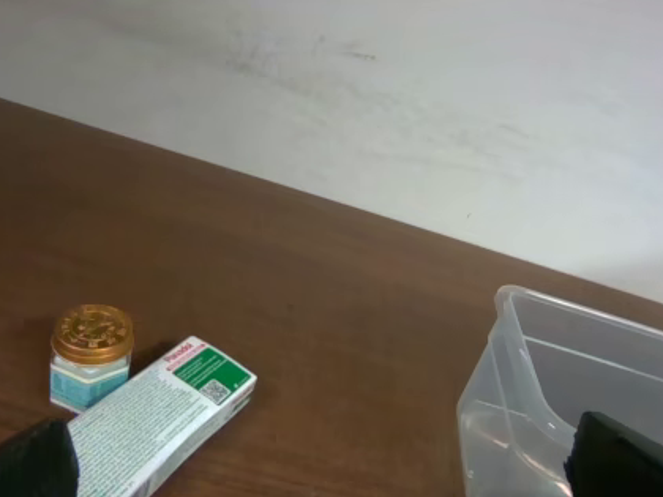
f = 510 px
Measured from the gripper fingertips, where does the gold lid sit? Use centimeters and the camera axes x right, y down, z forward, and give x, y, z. (-12.1, 0.3, 17.0)
